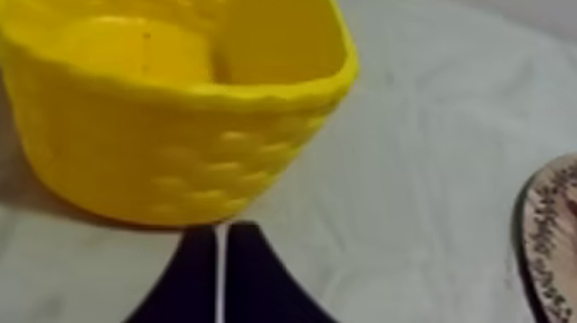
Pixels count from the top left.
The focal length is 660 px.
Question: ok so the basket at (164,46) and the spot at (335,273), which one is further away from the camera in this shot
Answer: the basket at (164,46)

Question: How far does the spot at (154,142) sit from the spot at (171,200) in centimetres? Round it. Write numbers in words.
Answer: five centimetres

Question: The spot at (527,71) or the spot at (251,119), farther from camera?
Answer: the spot at (527,71)

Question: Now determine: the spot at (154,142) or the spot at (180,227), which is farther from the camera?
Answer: the spot at (180,227)

